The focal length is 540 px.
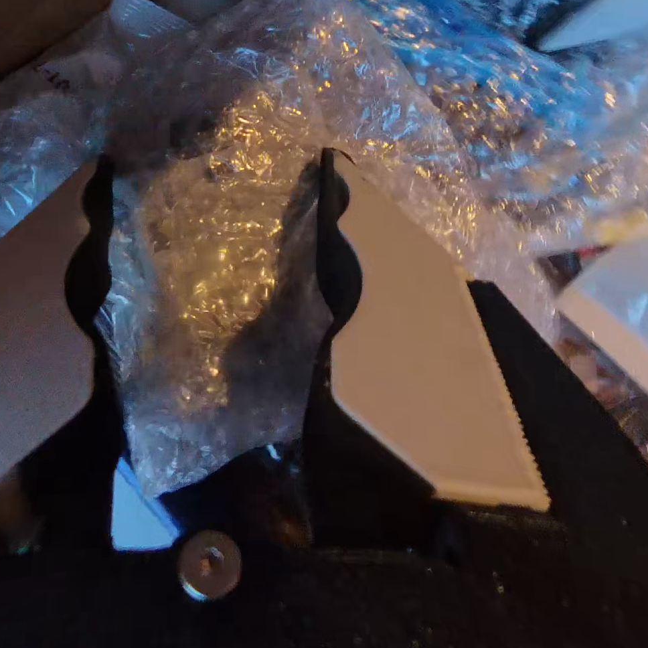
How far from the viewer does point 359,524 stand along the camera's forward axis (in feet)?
0.215

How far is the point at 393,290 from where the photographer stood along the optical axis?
9.6cm

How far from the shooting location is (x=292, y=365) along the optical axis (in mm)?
136

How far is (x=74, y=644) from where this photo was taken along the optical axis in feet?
0.163

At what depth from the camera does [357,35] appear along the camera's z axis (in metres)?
0.134

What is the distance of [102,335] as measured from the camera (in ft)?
0.463

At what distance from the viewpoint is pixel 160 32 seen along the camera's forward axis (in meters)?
0.149

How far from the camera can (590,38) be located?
14.6cm

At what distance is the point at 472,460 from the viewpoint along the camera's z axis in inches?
2.93
